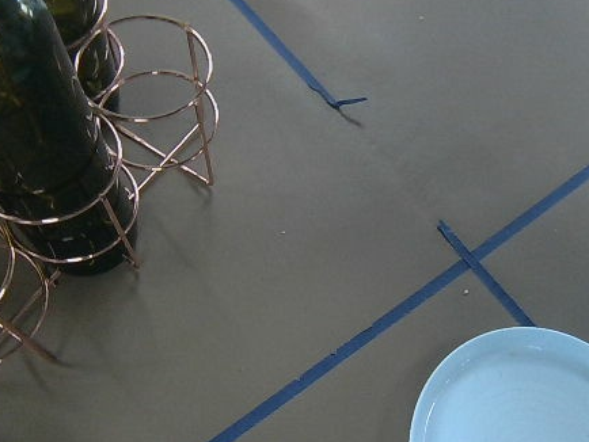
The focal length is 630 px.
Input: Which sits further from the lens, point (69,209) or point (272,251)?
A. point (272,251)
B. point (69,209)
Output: A
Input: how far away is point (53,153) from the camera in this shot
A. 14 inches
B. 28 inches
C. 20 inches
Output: A
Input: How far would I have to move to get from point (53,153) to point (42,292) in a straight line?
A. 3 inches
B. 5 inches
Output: B
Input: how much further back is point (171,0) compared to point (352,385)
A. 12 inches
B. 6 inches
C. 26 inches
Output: B
